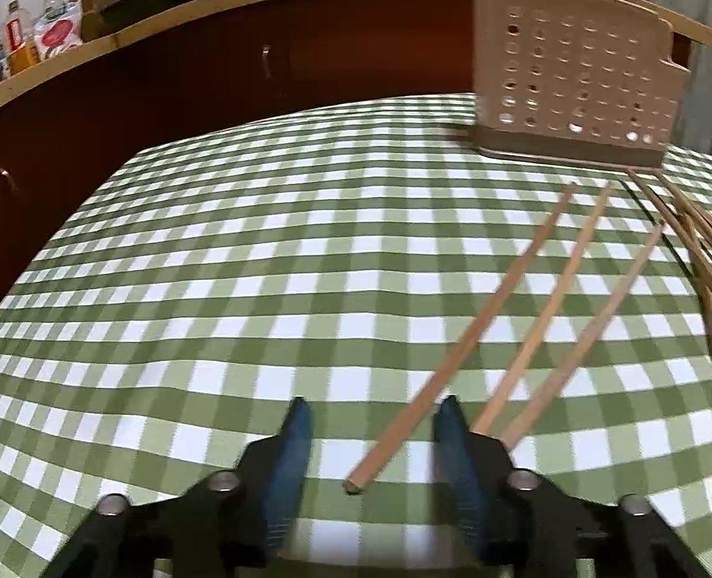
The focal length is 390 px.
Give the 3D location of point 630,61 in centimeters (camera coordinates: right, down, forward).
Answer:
(19.7, -17.3, 19.3)

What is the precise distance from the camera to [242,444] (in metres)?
0.124

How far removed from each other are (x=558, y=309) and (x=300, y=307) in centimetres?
11.6

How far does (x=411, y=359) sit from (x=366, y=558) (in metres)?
0.075

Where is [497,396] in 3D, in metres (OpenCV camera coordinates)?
(0.051, 0.038, 0.128)

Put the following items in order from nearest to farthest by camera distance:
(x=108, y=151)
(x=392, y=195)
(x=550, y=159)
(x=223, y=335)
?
(x=223, y=335) < (x=392, y=195) < (x=550, y=159) < (x=108, y=151)

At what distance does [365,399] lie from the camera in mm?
133

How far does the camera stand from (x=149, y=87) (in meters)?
0.616

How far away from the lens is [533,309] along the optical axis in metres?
0.157

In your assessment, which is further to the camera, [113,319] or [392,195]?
[392,195]

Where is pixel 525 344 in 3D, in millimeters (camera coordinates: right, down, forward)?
(68, 22, 144)

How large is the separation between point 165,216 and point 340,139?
160 mm

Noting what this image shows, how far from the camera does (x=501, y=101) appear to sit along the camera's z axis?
24.4cm

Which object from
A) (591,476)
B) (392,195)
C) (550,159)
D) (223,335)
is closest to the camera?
(591,476)

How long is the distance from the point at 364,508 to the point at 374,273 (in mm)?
109

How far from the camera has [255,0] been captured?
486 millimetres

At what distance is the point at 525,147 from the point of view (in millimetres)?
264

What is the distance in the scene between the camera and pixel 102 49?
0.503m

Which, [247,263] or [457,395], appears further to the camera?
[247,263]

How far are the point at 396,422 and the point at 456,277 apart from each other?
80mm

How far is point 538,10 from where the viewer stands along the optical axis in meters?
0.187

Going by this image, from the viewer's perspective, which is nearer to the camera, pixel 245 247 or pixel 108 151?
pixel 245 247

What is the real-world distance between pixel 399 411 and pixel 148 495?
0.319 ft
